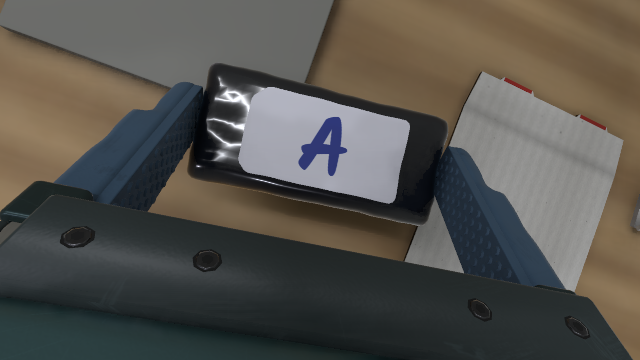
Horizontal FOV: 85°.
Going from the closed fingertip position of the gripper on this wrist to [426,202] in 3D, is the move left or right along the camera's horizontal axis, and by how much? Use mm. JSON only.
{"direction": "right", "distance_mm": 44}

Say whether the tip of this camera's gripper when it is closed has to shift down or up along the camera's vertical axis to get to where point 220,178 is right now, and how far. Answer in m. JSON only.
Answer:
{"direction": "down", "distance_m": 0.018}

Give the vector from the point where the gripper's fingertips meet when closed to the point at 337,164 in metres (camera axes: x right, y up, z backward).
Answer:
(0.005, -0.013, 0.010)

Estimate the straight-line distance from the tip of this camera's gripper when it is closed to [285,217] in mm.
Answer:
74

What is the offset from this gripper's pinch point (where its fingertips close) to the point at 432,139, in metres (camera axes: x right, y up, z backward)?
(0.046, -0.002, 0.003)

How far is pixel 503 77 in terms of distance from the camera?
9.05 inches

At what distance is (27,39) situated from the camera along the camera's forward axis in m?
0.190

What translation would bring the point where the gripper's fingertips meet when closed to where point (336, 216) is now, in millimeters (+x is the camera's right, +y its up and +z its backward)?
(8, -41, -62)

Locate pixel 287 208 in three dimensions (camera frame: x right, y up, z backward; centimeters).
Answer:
(-2.0, -1.7, -20.9)

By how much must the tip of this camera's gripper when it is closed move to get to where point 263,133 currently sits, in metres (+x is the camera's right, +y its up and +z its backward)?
(-0.025, 0.000, 0.014)

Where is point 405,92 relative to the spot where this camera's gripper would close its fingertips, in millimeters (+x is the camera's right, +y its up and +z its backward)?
(52, 37, -69)

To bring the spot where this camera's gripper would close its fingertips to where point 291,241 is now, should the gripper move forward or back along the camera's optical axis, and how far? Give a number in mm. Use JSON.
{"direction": "back", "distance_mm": 85}

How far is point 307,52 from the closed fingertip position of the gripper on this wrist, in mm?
76

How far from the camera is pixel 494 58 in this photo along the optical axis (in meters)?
0.229

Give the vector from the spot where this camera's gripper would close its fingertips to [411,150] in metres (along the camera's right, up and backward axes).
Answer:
(0.037, -0.006, 0.004)

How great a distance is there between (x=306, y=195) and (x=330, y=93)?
0.043 meters

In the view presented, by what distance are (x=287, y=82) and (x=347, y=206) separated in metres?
0.056

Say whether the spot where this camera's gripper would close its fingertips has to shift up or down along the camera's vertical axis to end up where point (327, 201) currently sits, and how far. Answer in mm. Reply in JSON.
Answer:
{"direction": "down", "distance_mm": 28}

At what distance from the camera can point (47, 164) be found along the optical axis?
0.627ft

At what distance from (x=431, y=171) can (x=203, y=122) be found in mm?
96
